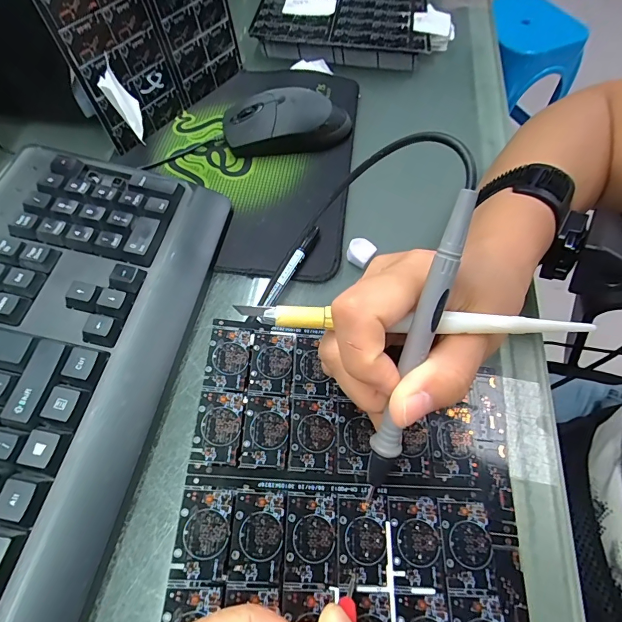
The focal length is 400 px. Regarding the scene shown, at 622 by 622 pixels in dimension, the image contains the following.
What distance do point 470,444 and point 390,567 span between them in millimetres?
72

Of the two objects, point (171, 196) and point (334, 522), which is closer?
point (334, 522)

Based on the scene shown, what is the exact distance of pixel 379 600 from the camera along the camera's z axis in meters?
0.172

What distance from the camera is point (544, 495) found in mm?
236

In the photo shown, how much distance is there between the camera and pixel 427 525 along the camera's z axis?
18.6 centimetres

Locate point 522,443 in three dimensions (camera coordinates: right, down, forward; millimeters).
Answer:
(134, 84, 253)

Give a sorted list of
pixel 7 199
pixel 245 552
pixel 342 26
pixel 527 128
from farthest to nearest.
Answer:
pixel 342 26
pixel 527 128
pixel 7 199
pixel 245 552

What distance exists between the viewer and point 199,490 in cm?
18.1

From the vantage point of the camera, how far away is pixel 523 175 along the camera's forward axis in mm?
255

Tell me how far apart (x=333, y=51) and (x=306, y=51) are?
2.9 centimetres

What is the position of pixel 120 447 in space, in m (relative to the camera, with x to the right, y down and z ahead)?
(-0.107, 0.077, 0.221)

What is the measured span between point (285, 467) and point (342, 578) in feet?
0.174

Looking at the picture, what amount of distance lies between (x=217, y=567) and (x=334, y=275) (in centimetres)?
19.8

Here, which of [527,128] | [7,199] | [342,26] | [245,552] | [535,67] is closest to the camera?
[245,552]

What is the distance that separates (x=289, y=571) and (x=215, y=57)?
43.3cm

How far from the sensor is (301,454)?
0.650ft

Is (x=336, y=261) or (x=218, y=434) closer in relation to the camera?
(x=218, y=434)

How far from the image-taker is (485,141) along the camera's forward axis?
0.389 m

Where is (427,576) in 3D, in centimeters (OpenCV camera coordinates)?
(5.2, 11.8, 17.7)

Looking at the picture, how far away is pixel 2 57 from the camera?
317 mm

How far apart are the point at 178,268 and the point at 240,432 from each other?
5.33 inches

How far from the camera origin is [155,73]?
347mm

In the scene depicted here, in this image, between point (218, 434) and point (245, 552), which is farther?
point (218, 434)
